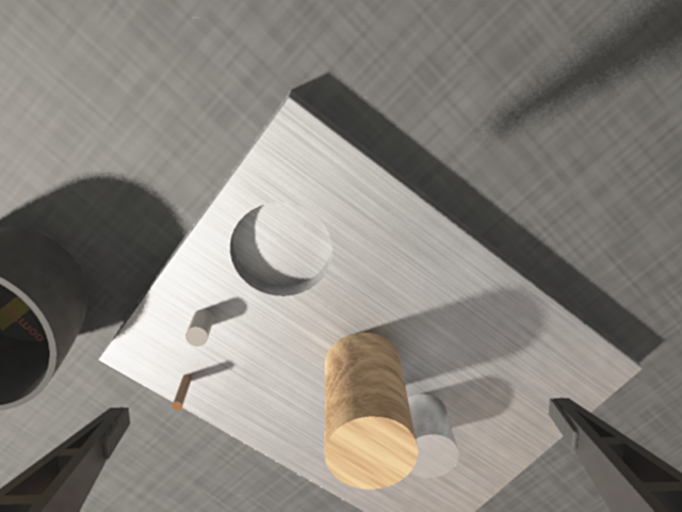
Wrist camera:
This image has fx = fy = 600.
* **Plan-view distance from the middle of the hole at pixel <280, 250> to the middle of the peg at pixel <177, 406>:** 7.4 cm
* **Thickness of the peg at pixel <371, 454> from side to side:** 3.3 cm
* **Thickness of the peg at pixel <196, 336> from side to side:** 0.9 cm
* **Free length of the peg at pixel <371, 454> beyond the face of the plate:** 5.4 cm
